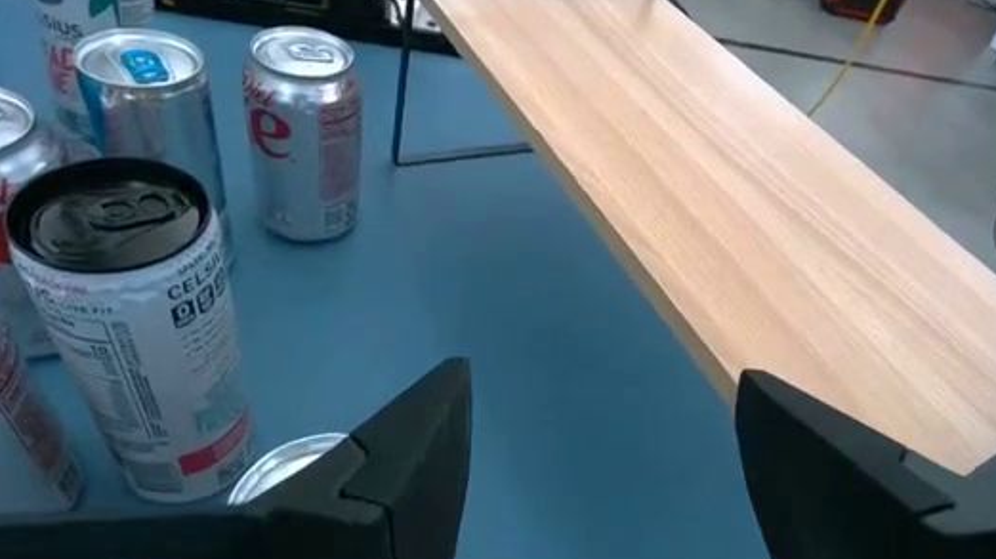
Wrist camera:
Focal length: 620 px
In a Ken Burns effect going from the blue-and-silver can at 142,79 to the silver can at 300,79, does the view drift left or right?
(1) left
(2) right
2
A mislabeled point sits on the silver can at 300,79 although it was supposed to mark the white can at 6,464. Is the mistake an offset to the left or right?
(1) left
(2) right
2
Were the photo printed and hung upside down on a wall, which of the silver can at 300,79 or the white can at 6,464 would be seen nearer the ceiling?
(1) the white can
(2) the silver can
1
